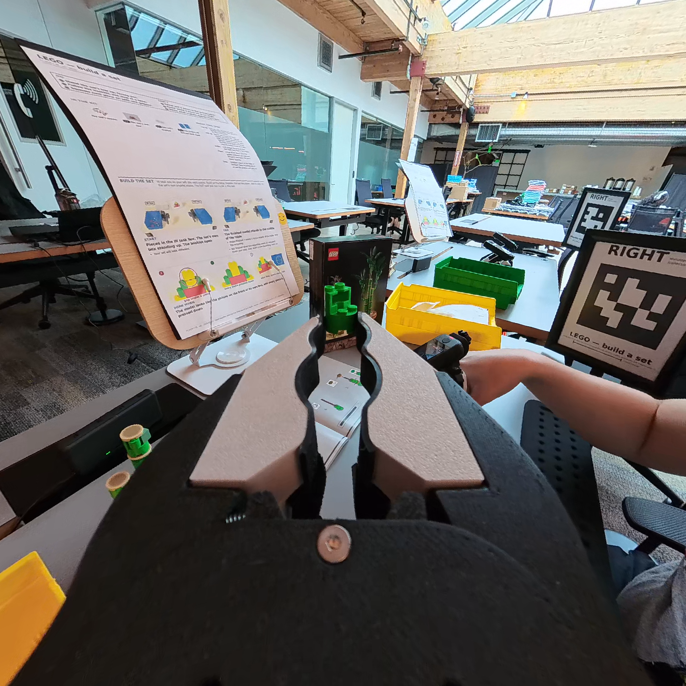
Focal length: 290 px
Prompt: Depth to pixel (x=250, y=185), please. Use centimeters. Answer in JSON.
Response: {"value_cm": 55.3}

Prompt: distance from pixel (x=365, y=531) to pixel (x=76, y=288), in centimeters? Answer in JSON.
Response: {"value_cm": 327.9}

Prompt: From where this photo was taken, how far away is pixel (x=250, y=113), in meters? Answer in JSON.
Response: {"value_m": 4.355}

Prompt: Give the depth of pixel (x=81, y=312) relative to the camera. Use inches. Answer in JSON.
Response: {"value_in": 89.0}

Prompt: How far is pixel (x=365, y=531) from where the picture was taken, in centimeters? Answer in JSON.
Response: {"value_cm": 5.2}

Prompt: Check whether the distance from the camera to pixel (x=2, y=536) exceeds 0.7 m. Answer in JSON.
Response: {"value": false}

